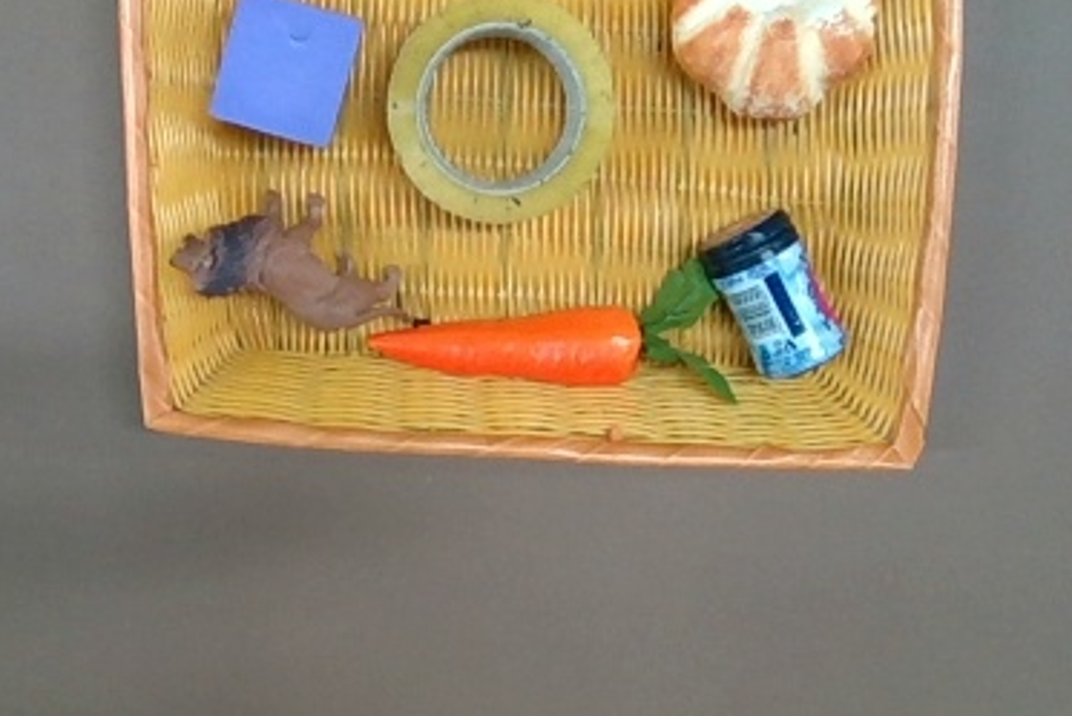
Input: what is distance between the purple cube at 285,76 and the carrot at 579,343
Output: 20.0cm
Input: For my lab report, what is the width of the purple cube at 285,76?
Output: 5.9cm
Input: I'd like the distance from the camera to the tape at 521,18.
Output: 53.4cm
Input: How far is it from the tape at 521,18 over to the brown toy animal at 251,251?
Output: 17.3cm
